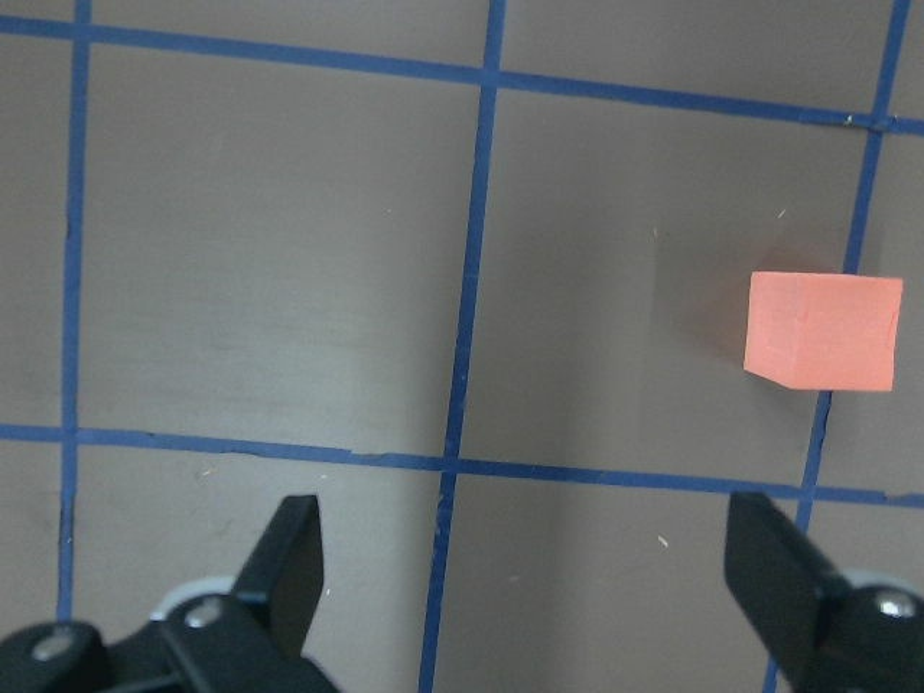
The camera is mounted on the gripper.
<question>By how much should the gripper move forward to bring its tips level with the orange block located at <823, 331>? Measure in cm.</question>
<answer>Roughly 22.5 cm.</answer>
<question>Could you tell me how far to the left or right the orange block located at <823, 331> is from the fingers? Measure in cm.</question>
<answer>Right 17.8 cm.</answer>
